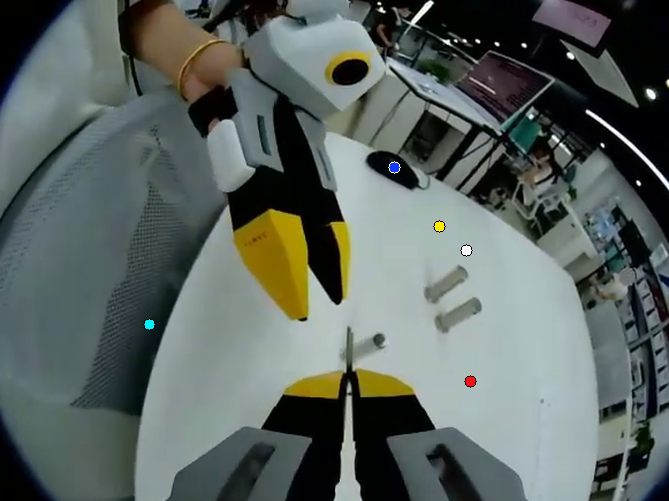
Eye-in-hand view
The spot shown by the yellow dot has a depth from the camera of 0.410 m.
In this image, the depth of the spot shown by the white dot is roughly 0.404 m.
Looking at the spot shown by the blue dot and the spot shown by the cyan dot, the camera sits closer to the spot shown by the cyan dot.
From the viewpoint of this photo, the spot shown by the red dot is 0.248 m away.
